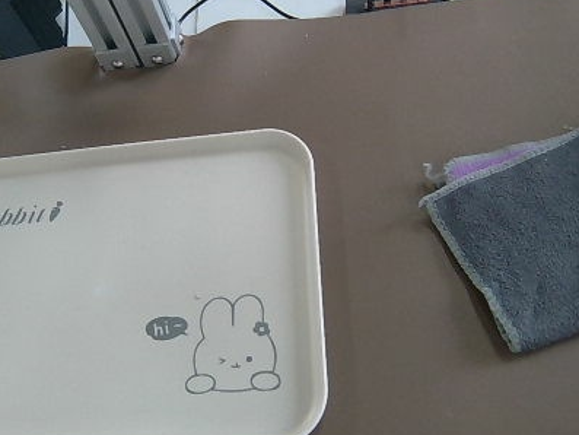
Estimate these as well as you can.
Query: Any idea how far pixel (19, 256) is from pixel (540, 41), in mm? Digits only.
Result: 409
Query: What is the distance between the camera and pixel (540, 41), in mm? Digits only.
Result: 504
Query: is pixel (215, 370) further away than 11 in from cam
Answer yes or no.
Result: Yes.
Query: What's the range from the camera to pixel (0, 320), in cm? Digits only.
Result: 45.8
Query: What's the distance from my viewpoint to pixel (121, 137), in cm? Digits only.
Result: 51.6
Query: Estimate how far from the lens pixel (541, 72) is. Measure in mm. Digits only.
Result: 492
